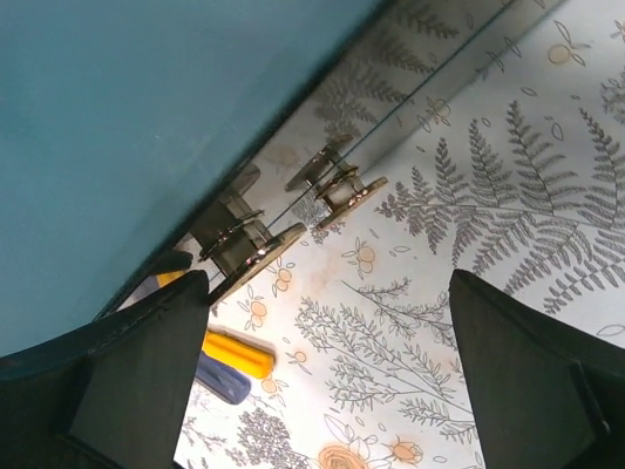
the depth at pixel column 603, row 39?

Maybe 182 mm.

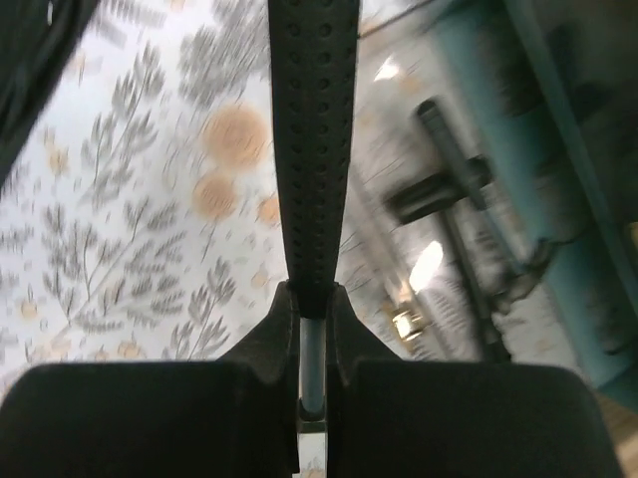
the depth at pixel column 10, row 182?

Maybe 240 mm.

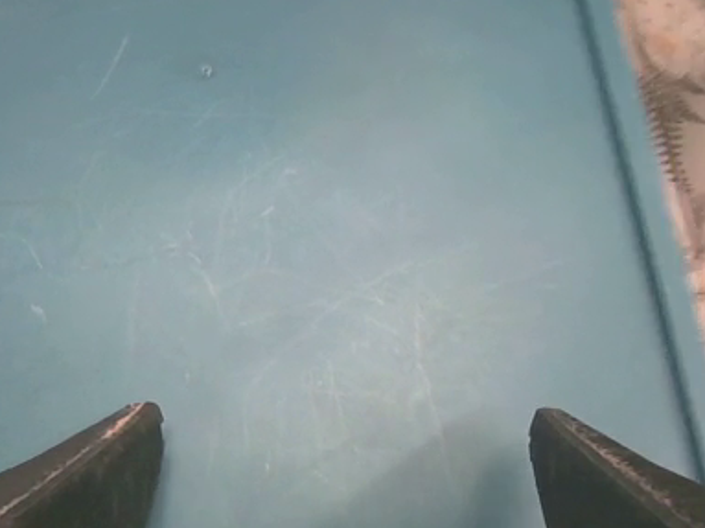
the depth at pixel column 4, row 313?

Maybe 163 mm.

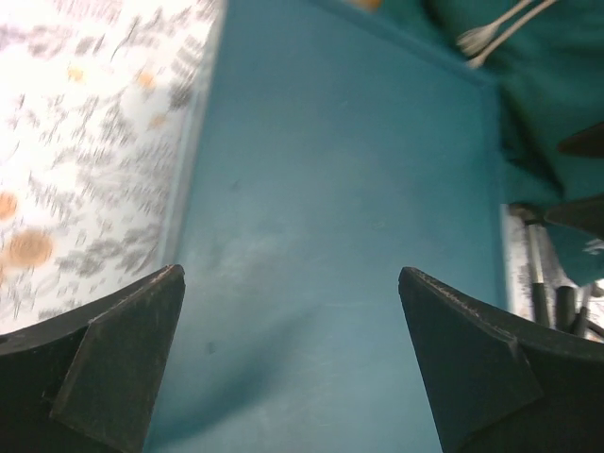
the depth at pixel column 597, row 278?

Maybe 508 mm.

